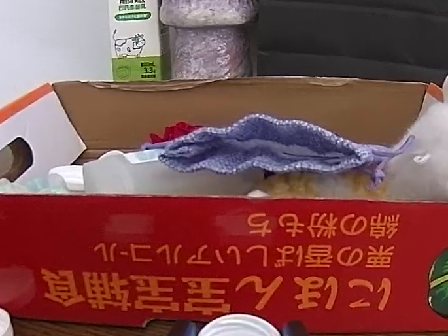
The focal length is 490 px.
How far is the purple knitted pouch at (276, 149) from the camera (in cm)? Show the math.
True size ≈ 2.1 cm
Edge pixels: (275, 174), (279, 119)
Size in pixels = √((279 - 275)² + (174 - 119)²) = 55 px
Distance from the camera = focal length × true size / size in pixels = 490 × 2.1 / 55 = 18.7 cm
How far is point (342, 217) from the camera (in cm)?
18.2
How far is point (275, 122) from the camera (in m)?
0.181
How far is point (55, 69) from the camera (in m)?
0.812
